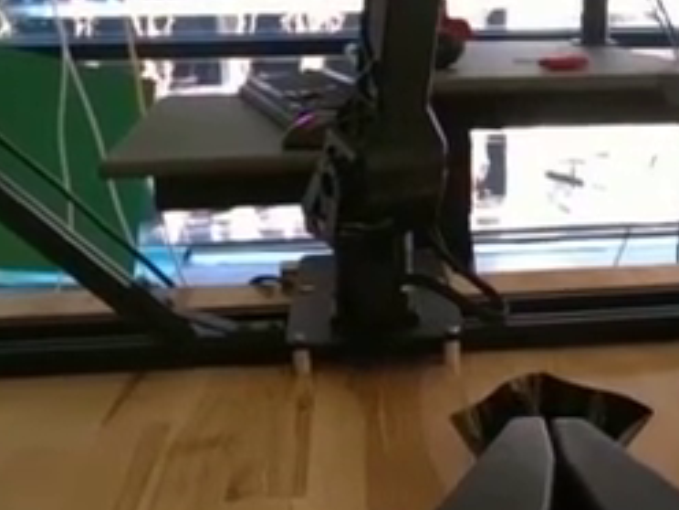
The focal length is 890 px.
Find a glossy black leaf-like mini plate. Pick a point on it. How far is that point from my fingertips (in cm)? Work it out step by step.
Where the fingertips would meet: pixel (554, 450), depth: about 10.9 cm
Glossy black leaf-like mini plate: pixel (540, 396), depth: about 54.3 cm
Forward = object depth - fingertip depth = 54.3 - 10.9 = 43.4 cm
Right of the fingertips: about 3.3 cm
Down from the fingertips: about 4.1 cm
Distance = sqrt(forward^2 + right^2 + down^2) = sqrt(43.4^2 + 3.3^2 + 4.1^2) = 43.7 cm
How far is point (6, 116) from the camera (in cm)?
288.6
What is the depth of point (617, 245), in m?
3.218
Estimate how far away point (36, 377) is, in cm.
62.4
